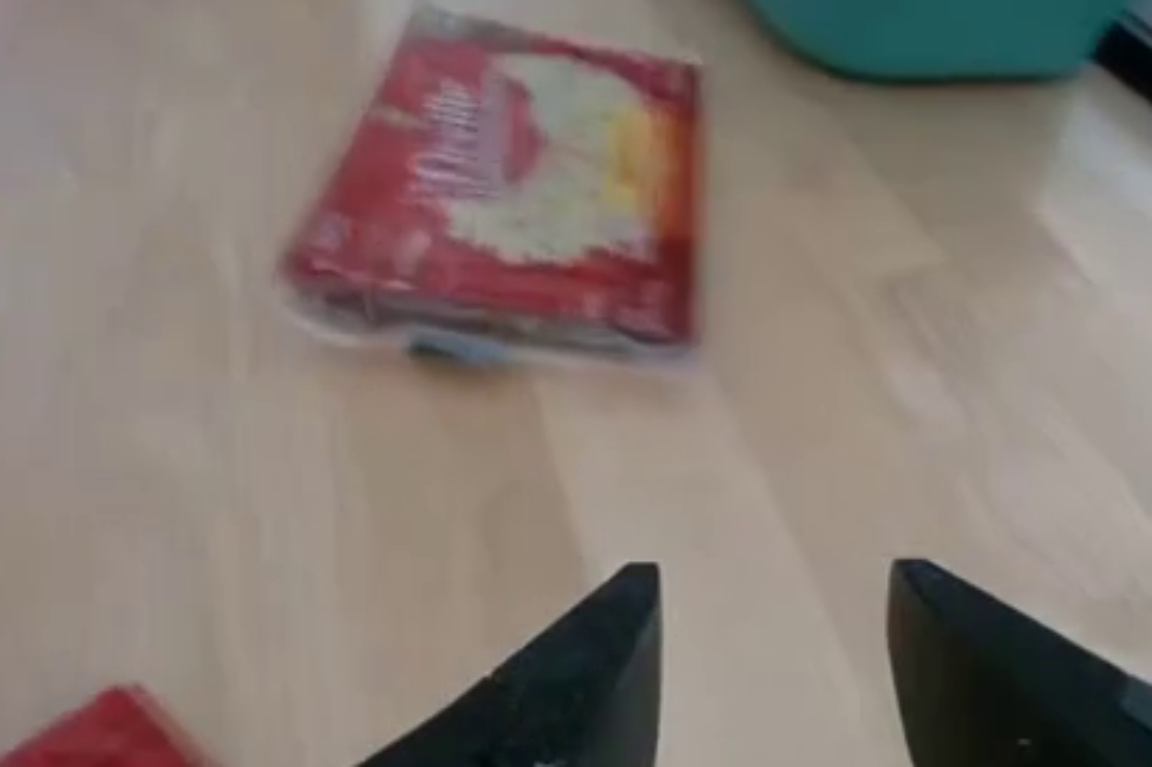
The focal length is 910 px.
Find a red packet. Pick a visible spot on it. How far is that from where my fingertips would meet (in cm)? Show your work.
Where the fingertips would meet: at (773, 594), depth ≈ 10.9 cm
Red packet: at (501, 223), depth ≈ 24.9 cm
Forward = object depth − fingertip depth = 24.9 − 10.9 = 14.0 cm
Right of the fingertips ≈ -6.1 cm
Down from the fingertips ≈ -7.8 cm
Straight-line distance = √(forward² + right² + down²) = √(14.0² + (-6.1)² + (-7.8)²) = 17.1 cm
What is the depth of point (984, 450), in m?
0.232
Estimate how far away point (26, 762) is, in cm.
13.9
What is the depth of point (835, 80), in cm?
36.7
